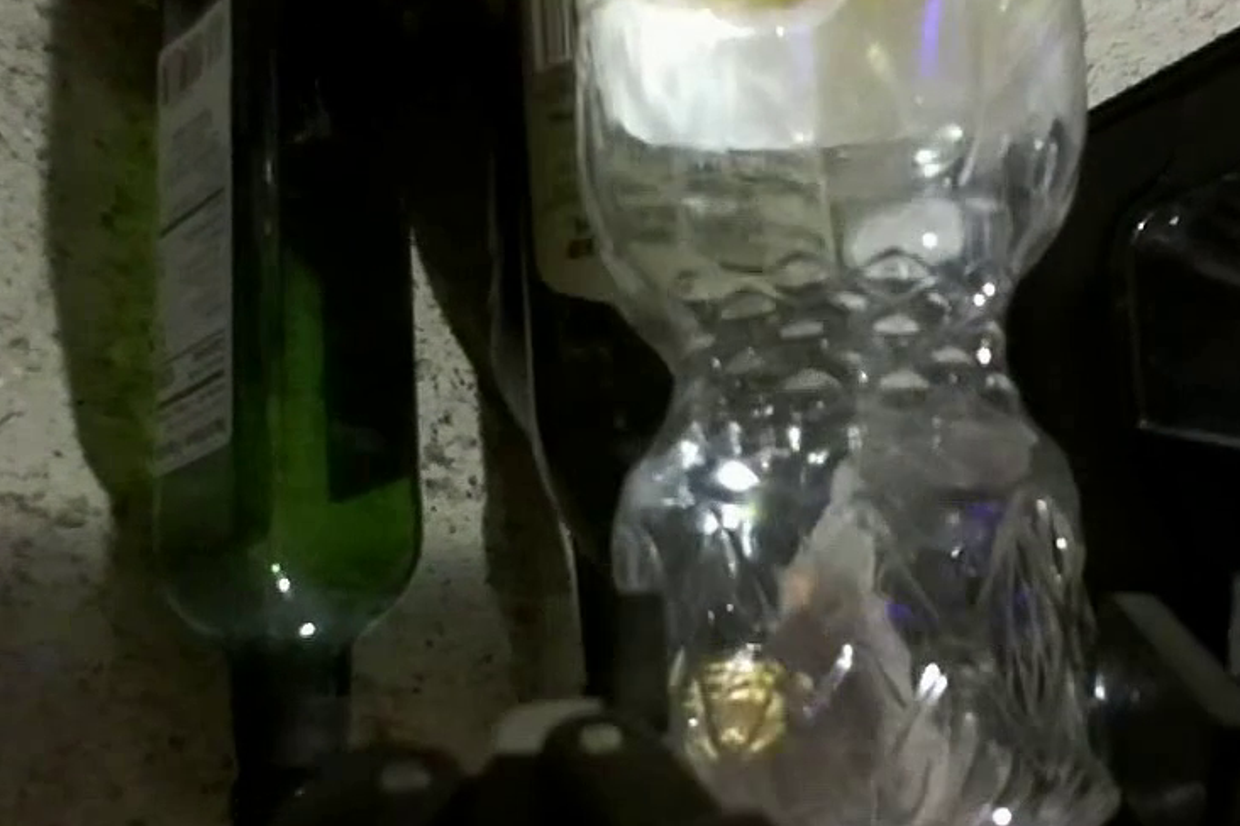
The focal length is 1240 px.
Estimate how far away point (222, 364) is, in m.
0.325
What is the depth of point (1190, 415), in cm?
51.8
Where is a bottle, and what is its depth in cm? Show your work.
Position in the image: (282, 461)
Edges: (158, 387), (414, 387)
Size in pixels = 414 - 158 = 256 px
Real size: about 6.9 cm
Distance = focal length * real size / size in pixels = 1240 * 6.9 / 256 = 33.4 cm
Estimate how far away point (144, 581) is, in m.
0.363
